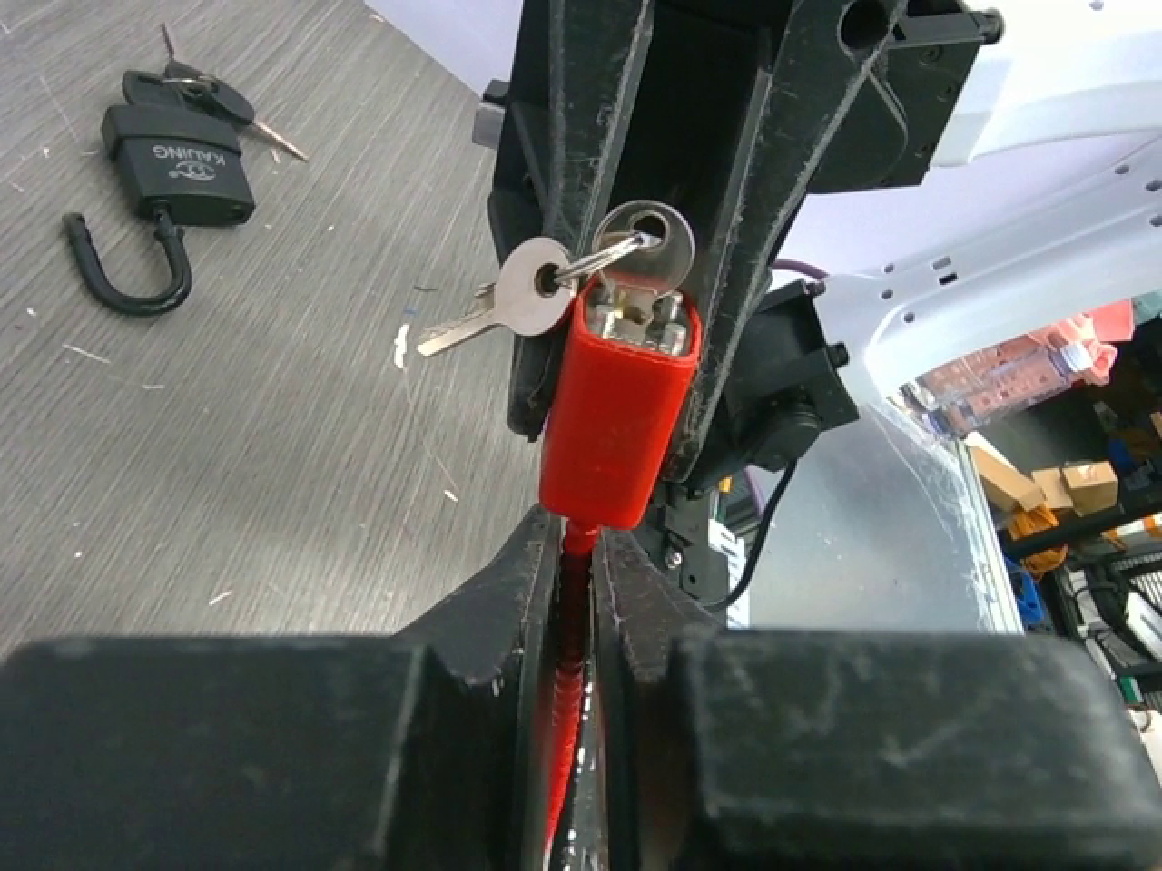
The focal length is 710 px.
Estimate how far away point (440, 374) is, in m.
0.407
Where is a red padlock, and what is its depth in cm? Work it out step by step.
Location: (620, 400)
Endpoints: (556, 395), (674, 421)
Size in the image = sqrt((674 - 556)^2 + (421 - 395)^2) = 121 px
True size: about 1.7 cm
Distance from the camera = focal length * true size / size in the image = 710 * 1.7 / 121 = 10.0 cm
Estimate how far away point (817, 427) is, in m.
0.394
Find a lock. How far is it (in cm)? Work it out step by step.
Location: (175, 158)
Endpoints: (178, 107), (178, 224)
Size in the image = 224 - 107 = 117 px
True size: about 5.6 cm
Distance from the camera = focal length * true size / size in the image = 710 * 5.6 / 117 = 34.0 cm
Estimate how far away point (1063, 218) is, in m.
0.343
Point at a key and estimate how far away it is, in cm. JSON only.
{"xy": [527, 300], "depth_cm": 10.9}
